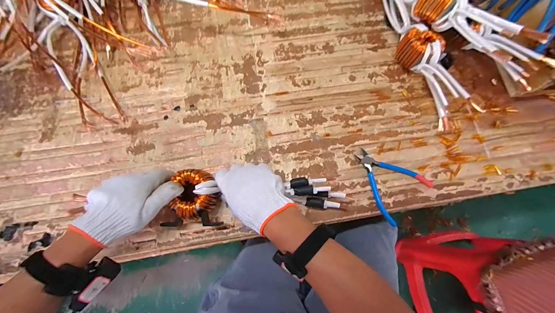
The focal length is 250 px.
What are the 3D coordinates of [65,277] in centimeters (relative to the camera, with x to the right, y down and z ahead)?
(-27.2, 15.5, 31.9)

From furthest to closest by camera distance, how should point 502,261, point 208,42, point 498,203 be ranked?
1. point 498,203
2. point 502,261
3. point 208,42

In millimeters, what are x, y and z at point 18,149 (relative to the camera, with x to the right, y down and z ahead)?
(-515, -15, 495)

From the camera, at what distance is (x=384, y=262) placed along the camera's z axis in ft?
1.705

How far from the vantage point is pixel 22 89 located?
0.534 m

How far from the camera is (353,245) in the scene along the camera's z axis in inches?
21.22

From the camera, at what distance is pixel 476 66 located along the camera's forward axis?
0.573m

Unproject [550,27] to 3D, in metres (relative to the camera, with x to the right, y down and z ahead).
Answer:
(0.506, -0.238, 0.462)

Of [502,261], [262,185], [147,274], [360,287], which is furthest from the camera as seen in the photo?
[147,274]

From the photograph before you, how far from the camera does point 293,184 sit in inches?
16.31

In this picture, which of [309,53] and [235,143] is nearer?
[235,143]

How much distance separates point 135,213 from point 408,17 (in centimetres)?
66.5

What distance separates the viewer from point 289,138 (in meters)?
0.512

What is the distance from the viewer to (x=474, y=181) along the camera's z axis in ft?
1.604

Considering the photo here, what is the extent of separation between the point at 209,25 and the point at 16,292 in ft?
1.928

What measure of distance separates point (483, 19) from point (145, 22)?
0.713 m

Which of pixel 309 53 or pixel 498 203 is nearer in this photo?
pixel 309 53

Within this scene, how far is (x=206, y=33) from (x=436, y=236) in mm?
1169

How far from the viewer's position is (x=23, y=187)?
468 millimetres

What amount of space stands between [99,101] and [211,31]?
0.296 meters

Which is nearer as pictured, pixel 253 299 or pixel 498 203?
pixel 253 299

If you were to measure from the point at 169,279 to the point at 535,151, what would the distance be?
1.303 meters

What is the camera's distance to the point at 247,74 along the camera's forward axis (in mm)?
563
